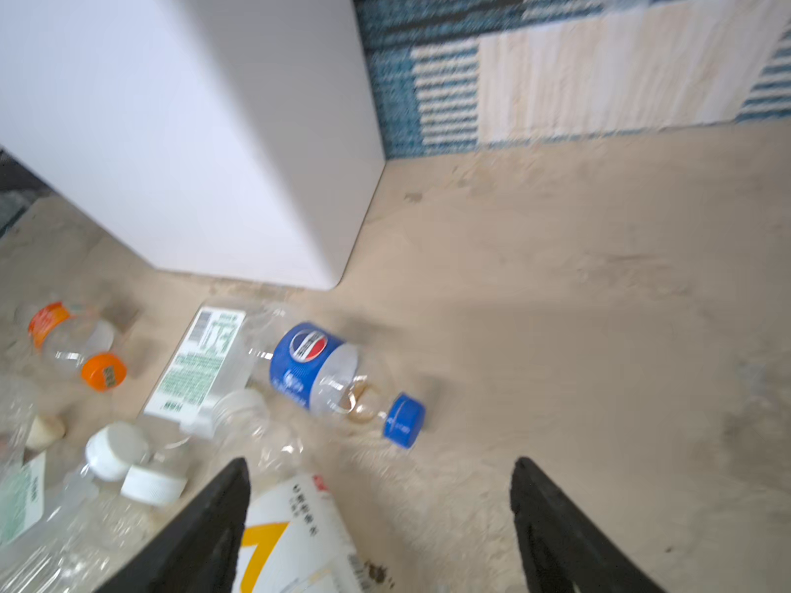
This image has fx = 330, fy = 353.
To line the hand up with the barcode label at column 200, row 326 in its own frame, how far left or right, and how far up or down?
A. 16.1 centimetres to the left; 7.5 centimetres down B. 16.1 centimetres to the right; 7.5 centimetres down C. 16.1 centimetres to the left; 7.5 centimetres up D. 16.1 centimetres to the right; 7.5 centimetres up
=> A.
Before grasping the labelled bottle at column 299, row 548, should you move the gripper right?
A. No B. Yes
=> A.
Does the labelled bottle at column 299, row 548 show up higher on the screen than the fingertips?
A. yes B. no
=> B.
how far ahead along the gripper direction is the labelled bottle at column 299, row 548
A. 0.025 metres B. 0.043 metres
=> B.
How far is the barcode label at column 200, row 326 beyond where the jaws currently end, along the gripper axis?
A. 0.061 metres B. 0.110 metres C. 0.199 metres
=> C.
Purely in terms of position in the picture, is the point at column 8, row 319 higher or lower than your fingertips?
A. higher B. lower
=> A.
